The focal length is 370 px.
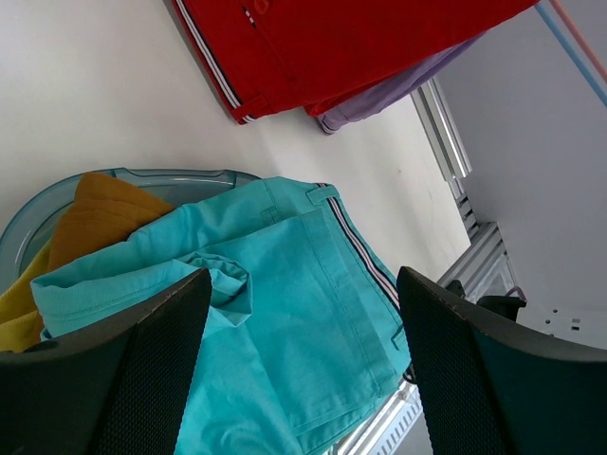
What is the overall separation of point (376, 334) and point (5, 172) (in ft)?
1.109

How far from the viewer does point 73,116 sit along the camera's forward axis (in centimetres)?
33.5

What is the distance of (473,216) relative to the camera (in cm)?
78.8

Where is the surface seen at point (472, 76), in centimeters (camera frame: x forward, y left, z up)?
(68.2, -30.8, 28.6)

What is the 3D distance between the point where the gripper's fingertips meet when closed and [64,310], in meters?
0.108

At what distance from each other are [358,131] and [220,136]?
0.765 feet

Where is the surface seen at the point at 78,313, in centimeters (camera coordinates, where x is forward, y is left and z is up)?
(16.5, 10.3, -3.7)

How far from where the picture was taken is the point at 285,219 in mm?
314

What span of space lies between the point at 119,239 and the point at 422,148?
56.4cm

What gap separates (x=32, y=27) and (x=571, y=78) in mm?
718

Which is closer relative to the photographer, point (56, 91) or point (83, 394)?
point (83, 394)

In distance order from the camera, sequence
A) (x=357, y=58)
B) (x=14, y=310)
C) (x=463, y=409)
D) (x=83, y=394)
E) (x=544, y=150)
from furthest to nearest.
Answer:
(x=544, y=150)
(x=357, y=58)
(x=14, y=310)
(x=463, y=409)
(x=83, y=394)

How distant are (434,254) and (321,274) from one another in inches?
15.75

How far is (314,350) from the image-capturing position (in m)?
0.325

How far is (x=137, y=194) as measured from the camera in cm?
27.1

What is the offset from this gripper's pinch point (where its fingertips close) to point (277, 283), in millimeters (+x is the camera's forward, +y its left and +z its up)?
(173, 24, -29)

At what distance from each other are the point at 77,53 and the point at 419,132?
1.745 ft

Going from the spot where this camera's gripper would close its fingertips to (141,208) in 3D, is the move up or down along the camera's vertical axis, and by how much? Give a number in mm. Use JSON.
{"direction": "up", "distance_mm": 34}

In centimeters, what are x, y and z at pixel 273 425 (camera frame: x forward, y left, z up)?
(30.3, 2.7, -16.1)

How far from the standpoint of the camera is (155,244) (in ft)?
0.880

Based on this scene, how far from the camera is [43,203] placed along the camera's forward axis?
249 mm

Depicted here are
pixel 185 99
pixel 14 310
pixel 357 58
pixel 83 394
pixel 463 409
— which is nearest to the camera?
pixel 83 394

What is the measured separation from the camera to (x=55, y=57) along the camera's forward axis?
0.332 metres

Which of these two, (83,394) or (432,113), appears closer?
(83,394)

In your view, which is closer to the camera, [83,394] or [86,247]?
[83,394]

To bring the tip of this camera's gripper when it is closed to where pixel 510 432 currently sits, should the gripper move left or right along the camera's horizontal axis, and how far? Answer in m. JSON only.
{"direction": "right", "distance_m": 0.041}

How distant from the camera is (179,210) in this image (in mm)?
308
